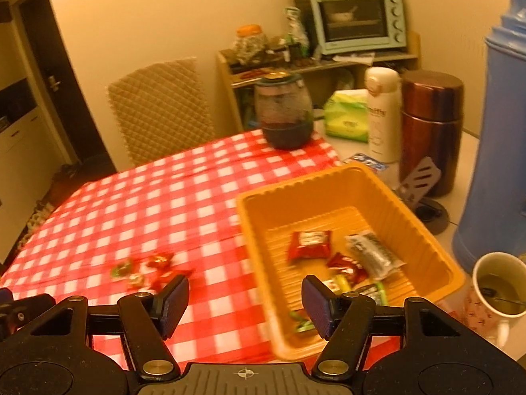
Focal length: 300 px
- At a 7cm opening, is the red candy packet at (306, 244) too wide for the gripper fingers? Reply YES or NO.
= NO.
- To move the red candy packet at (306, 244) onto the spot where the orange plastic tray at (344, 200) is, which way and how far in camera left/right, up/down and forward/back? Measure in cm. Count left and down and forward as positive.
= -7.9, -6.0, +7.4
